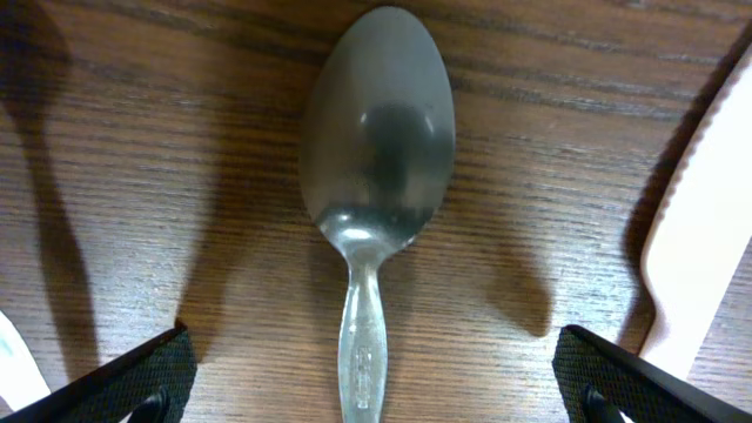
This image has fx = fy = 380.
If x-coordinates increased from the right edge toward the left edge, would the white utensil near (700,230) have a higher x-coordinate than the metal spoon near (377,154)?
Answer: No.
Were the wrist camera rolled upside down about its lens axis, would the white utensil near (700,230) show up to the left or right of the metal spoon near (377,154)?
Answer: Left.
